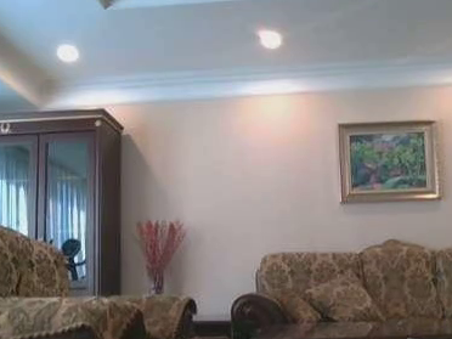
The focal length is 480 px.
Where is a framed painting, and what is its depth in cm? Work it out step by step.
Position in the image: (390, 162)
Endpoints: (341, 163), (439, 159)
Size in the image = sqrt((439 - 341)^2 + (163 - 159)^2) = 98 px
Physical size ≈ 77.9 cm
Depth = focal length * physical size / size in the image = 480 * 77.9 / 98 = 381.6 cm
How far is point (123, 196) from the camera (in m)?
3.923
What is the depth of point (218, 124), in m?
3.948
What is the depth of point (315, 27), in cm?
336.7
